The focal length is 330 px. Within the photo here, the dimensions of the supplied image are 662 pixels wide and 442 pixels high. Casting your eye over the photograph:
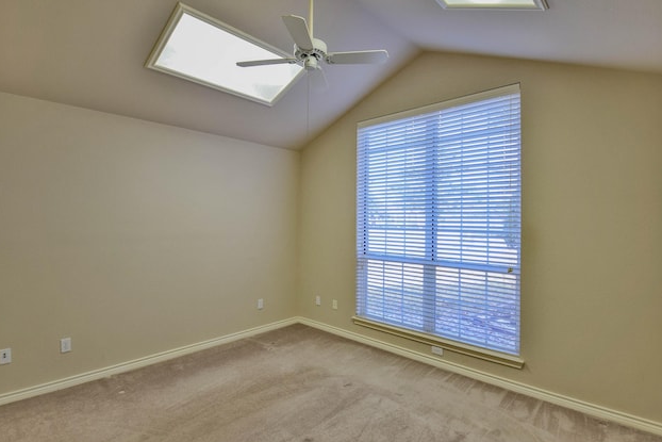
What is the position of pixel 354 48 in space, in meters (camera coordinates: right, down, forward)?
(0.21, -1.53, 2.89)

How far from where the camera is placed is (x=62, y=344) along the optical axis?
269 cm

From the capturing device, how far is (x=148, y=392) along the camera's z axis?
2.63 meters

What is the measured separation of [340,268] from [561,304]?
2262 millimetres

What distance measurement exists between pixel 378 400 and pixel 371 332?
118cm

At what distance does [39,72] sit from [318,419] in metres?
3.18

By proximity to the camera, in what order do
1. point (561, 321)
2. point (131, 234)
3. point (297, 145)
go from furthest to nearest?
point (297, 145) > point (131, 234) > point (561, 321)

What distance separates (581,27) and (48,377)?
4502 mm

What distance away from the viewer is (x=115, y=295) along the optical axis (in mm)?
2976

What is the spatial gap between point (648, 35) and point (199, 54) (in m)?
2.97

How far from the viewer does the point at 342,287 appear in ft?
13.3

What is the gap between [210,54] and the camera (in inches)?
107

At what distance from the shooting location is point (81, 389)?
8.74ft

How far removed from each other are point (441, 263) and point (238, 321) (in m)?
2.42

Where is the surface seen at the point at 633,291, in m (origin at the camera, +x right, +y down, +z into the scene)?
(2.07, 0.48, 2.26)

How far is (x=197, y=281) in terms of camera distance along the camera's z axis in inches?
140

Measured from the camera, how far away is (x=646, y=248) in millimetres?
2212

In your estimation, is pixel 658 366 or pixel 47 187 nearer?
pixel 658 366

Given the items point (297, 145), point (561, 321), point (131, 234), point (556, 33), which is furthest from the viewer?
point (297, 145)

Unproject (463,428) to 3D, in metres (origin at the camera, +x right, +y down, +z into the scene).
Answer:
(0.89, 1.39, 2.21)

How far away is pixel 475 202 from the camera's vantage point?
9.57ft

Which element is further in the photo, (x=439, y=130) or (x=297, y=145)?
(x=297, y=145)
